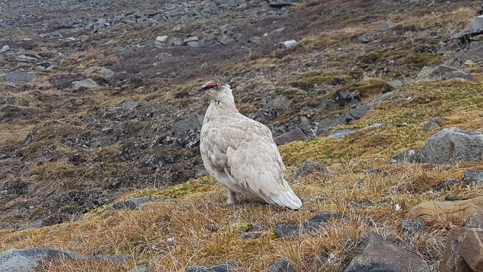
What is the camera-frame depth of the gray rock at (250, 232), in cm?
482.8
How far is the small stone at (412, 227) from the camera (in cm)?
416.8
